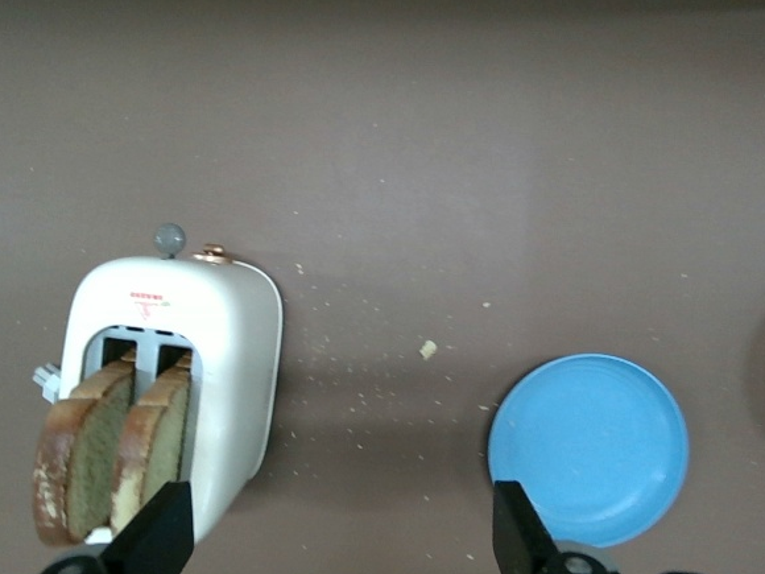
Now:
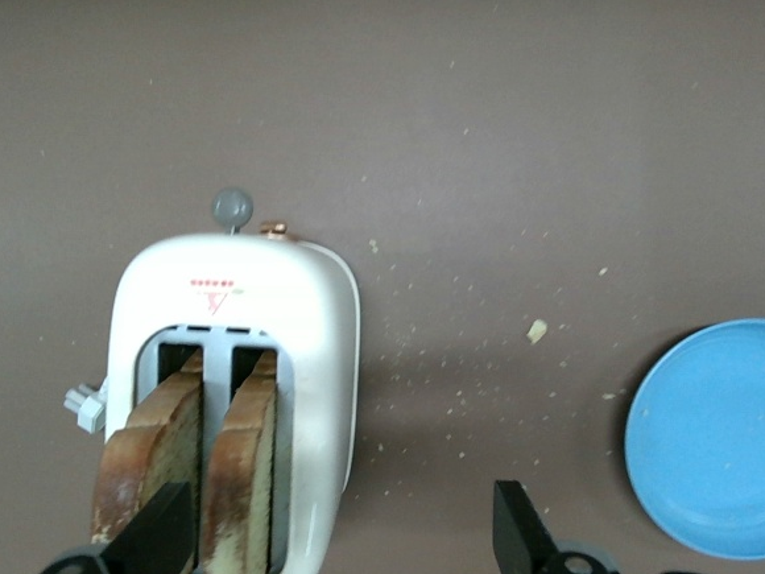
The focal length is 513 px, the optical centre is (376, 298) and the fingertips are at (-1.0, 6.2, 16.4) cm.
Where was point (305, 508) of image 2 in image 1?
[204, 472]
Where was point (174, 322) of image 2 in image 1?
[116, 323]
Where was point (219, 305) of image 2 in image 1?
[150, 313]
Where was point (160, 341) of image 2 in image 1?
[105, 336]
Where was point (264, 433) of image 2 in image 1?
[171, 410]
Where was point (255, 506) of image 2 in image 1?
[157, 462]
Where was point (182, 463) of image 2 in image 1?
[111, 428]
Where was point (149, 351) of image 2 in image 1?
[96, 343]
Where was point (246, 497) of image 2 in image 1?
[146, 453]
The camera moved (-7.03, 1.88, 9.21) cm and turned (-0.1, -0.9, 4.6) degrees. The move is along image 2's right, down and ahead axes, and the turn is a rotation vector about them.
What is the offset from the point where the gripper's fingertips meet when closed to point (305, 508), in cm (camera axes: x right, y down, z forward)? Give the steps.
Match in image 1: (204, 472)
Lens distortion: small
Corrected for the turn = (204, 472) rotated by (0.1, 0.9, -4.6) degrees = (227, 483)
Disparity in x = 227 − 305 = -78 px
Pixels from centre = 227 − 376 = -149 px
Depth = (focal length × move right − pixels from centre × move ahead) ÷ disparity = (513 × (-7.03) − (-149) × 9.21) ÷ (-78) = (-3606.39 − (-1372.29)) ÷ (-78) = -2234.1 ÷ (-78) = 28.6 cm
Right of the camera ≈ -4.0 cm
Down from the camera ≈ 11.9 cm
From the fingertips = (right, down, depth) − fingertips = (-4.0, 11.9, 28.6) − (-1.0, 6.2, 16.4) = (-3.0, 5.7, 12.2) cm
Between the fingers? no
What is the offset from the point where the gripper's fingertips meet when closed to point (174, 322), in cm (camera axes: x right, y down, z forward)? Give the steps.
Match in image 1: (116, 323)
Lens distortion: too large to triangulate
Estimated depth ≈ 27.6 cm
Right of the camera = (x − centre x) × depth ÷ focal length = (174 − 376) × 27.6 ÷ 513 = -10.9 cm
Down from the camera = (y − centre y) × depth ÷ focal length = (322 − 298) × 27.6 ÷ 513 = 1.3 cm
From the fingertips = (right, down, depth) − fingertips = (-10.9, 1.3, 27.6) − (-1.0, 6.2, 16.4) = (-9.9, -4.9, 11.2) cm
Between the fingers? no
